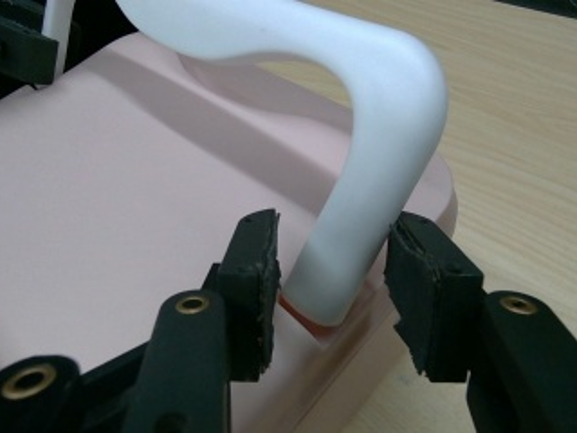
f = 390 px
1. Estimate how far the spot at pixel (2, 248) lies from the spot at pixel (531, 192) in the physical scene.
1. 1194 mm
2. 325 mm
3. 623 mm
2. 325 mm
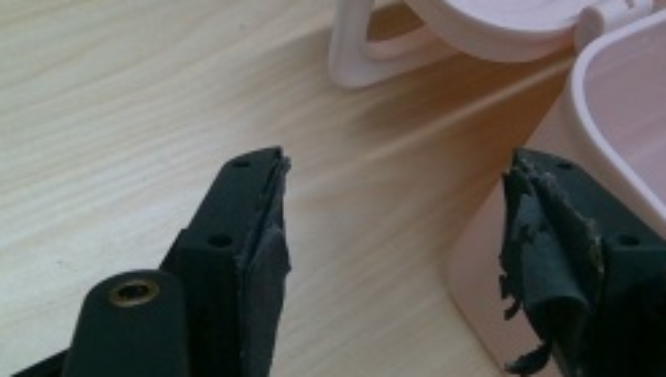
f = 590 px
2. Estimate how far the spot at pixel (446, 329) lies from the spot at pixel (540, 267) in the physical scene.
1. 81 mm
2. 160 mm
2. 160 mm
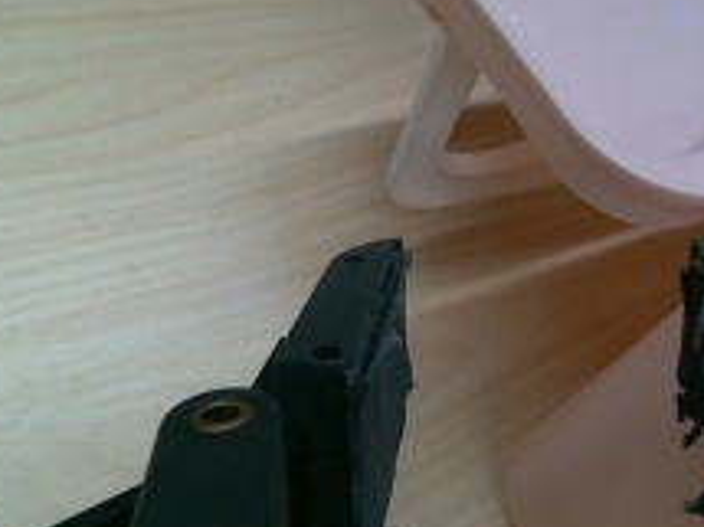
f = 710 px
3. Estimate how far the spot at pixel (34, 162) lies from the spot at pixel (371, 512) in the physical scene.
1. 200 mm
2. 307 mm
1. 200 mm
